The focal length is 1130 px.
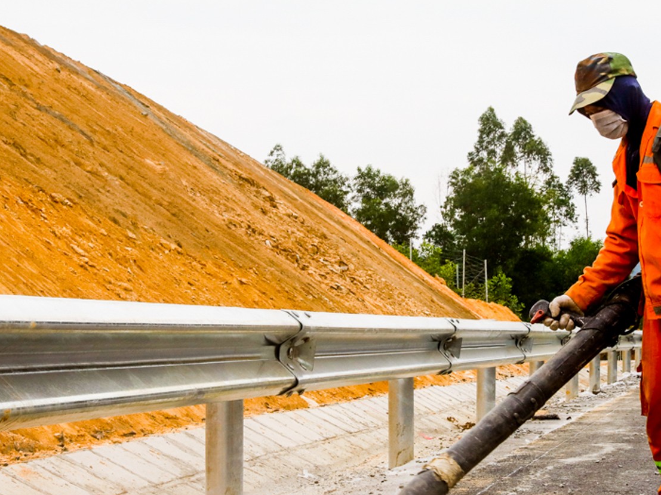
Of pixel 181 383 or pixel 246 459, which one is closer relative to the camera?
pixel 181 383

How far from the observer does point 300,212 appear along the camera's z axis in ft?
92.5

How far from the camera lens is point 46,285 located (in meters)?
10.9

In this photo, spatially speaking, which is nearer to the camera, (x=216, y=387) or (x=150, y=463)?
(x=216, y=387)

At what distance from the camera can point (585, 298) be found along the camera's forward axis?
5.13 metres

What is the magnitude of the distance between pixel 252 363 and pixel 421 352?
2256 millimetres

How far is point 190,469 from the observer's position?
6.33 m

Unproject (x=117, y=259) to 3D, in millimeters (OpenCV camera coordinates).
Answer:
(-2567, 148, 13653)

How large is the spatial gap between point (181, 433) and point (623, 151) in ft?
10.9

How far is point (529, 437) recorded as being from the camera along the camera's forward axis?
812cm

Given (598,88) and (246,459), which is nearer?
(598,88)

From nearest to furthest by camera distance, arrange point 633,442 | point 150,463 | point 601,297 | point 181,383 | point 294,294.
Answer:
point 181,383
point 601,297
point 150,463
point 633,442
point 294,294

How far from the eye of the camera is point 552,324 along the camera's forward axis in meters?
5.18

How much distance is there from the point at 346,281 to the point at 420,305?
346 cm

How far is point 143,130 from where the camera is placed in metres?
24.5

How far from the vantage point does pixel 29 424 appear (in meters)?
3.39

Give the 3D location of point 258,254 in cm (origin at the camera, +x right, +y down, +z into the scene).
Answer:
(-121, 13, 1917)

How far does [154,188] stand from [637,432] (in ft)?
41.7

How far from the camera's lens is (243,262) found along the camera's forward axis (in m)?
17.6

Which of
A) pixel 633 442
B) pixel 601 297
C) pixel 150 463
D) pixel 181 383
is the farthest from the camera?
pixel 633 442

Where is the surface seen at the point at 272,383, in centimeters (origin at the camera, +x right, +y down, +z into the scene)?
(-25, 59, 489)

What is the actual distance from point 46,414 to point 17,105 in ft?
54.0

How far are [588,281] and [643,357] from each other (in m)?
0.54
